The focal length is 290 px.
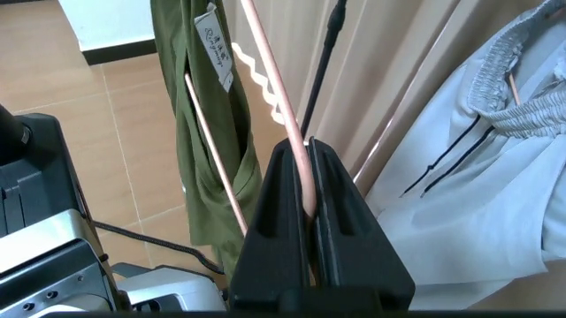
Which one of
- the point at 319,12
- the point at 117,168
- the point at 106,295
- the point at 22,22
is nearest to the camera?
the point at 106,295

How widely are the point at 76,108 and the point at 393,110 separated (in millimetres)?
1559

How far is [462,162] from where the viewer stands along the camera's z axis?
405mm

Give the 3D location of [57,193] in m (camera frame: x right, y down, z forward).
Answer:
(-0.328, 0.050, 0.415)

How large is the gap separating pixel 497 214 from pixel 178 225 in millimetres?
1090

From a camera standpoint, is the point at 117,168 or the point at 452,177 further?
the point at 117,168

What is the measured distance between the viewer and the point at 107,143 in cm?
137.6

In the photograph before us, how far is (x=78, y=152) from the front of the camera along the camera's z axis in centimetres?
133.8

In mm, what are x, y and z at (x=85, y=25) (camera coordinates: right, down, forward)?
(-1080, -740, 1561)

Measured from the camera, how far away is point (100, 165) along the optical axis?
1304mm

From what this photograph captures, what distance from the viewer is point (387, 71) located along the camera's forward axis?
742 mm

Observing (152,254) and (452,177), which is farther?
(152,254)

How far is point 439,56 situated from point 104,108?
61.20 inches

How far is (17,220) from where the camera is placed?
389 mm

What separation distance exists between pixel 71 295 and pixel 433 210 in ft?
1.713

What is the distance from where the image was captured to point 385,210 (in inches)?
22.97

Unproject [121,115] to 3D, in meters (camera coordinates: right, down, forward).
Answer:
(-0.827, -0.228, 1.476)

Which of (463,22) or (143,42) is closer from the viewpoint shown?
(463,22)

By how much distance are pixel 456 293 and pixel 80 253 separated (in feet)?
1.706

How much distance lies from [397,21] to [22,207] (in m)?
0.788

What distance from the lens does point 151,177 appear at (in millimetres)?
1283

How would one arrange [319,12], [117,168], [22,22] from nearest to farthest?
1. [319,12]
2. [117,168]
3. [22,22]

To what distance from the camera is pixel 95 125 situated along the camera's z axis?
4.692 ft
